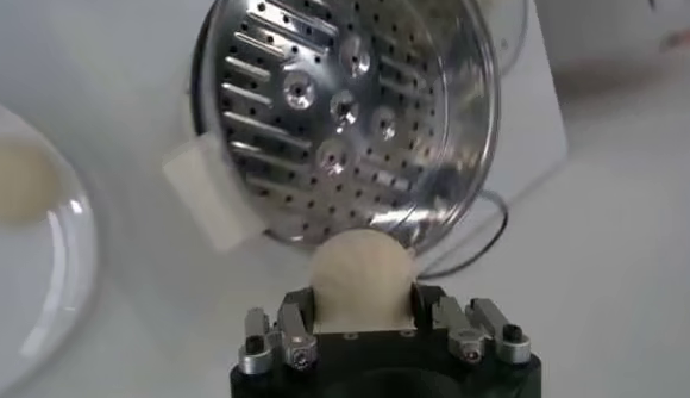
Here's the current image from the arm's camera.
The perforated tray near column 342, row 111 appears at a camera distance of 40 centimetres.
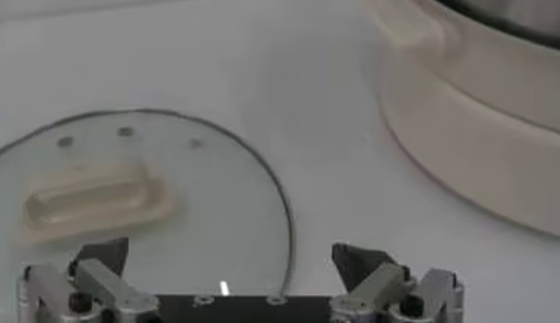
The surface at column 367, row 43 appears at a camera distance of 57 centimetres.
